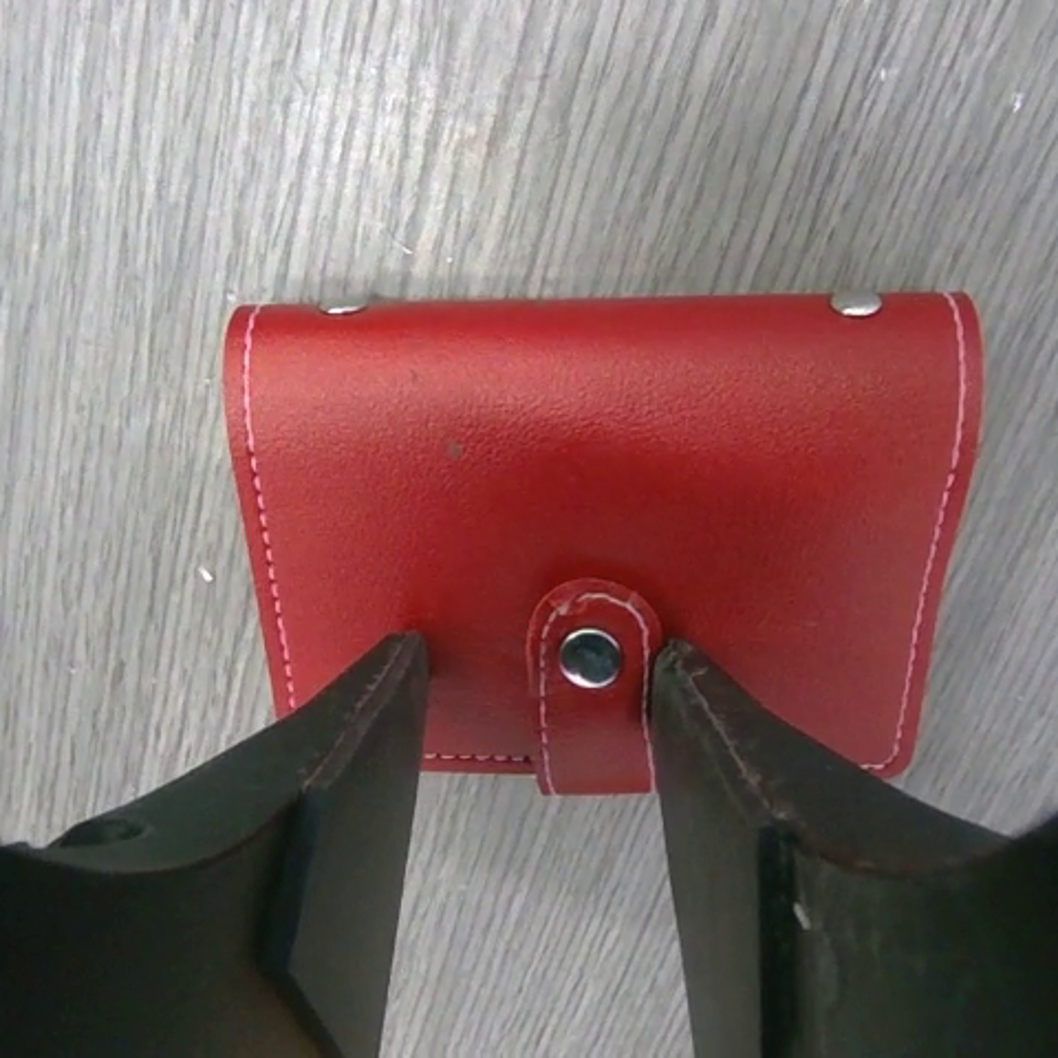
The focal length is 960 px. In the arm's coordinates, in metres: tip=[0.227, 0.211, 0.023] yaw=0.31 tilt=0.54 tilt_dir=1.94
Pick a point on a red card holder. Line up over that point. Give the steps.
Red card holder: at (644, 468)
Spot straight below the gripper: (533, 656)
Offset right in the picture ≈ 0.016 m
Offset up in the picture ≈ 0.033 m
Picture right, in the arm's axes = (cos(yaw), sin(yaw)) = (cos(0.31), sin(0.31)) = (0.952, 0.305)
Picture up, in the arm's axes = (-sin(yaw), cos(yaw)) = (-0.305, 0.952)
Move = offset right * picture right + offset up * picture up = 0.016 * (0.952, 0.305) + 0.033 * (-0.305, 0.952) = (0.005, 0.036) m
Target = tip + move = (0.227, 0.211) + (0.005, 0.036) = (0.232, 0.247) m
Distance to move = sqrt(0.005^2 + 0.036^2) = 0.036 m
Already lined up (within 0.02 m)? 0.036 >= 0.02, so no
